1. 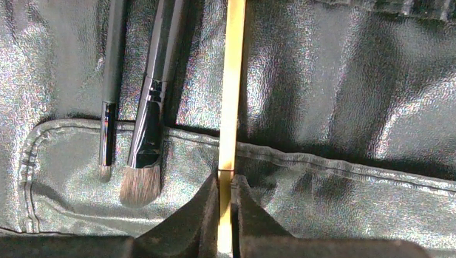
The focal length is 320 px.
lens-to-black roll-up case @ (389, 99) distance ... 4.8 inches
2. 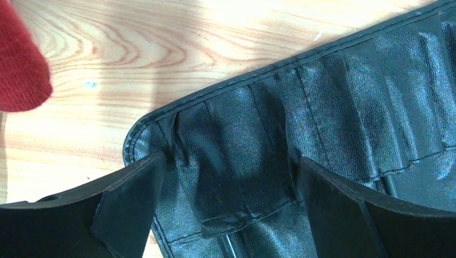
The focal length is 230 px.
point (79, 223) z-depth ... 2.6 inches
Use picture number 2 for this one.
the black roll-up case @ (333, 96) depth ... 5.6 inches
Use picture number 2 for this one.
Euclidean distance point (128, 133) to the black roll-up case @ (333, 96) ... 5.1 inches
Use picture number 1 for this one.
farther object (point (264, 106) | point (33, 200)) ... point (33, 200)
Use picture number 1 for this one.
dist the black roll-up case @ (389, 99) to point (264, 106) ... 1.9 inches
